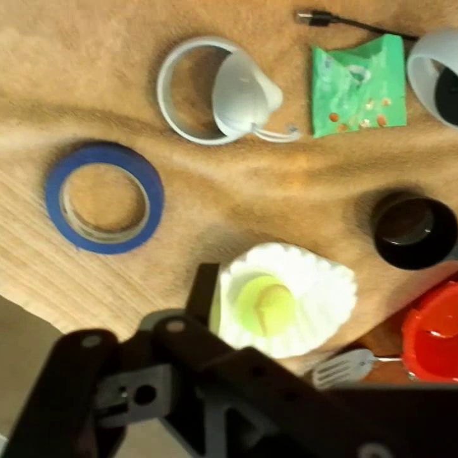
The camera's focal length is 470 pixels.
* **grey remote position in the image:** not in this picture
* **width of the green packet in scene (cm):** 8.9
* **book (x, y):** book not found
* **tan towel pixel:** x=254, y=190
